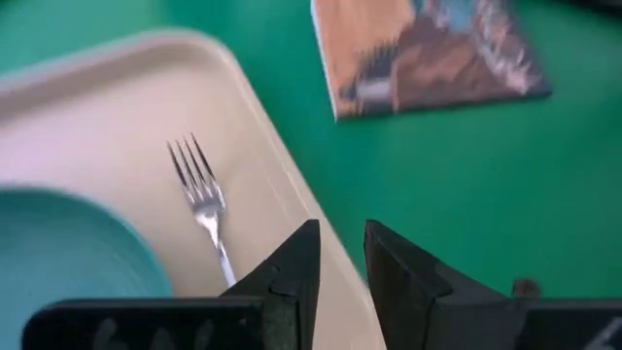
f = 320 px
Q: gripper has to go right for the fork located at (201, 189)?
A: nope
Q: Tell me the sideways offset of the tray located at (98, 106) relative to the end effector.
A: left by 221 mm
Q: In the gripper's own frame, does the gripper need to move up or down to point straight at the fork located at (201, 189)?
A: down
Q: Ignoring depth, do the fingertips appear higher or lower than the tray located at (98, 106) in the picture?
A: lower
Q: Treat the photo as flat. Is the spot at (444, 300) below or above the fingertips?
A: below
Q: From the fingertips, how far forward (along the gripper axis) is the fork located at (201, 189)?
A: roughly 159 mm
